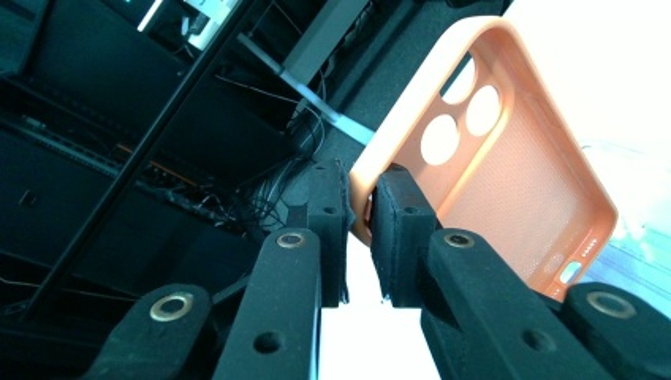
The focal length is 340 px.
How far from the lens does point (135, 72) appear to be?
126.8 cm

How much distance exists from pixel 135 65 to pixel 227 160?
538 millimetres

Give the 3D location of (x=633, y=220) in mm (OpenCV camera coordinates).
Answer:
(159, 16, 181)

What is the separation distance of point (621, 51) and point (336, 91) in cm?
164.0

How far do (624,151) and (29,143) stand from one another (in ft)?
4.413

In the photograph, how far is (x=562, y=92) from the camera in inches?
9.56

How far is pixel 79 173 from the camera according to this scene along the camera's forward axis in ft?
3.529

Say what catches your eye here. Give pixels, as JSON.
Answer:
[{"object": "case", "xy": [507, 149]}]

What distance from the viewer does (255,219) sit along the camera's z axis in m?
1.673

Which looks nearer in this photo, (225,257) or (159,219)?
(159,219)

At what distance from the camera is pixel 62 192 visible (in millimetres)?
1038

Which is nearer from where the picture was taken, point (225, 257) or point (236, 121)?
point (225, 257)

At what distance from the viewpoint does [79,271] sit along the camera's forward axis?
1017mm

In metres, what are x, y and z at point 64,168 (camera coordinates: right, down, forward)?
(-0.835, -0.066, 1.049)

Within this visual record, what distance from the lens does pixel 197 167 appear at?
5.302 ft

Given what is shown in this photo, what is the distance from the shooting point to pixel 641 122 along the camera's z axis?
200mm

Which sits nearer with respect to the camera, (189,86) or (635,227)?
(635,227)

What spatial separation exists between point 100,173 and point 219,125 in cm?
50.0
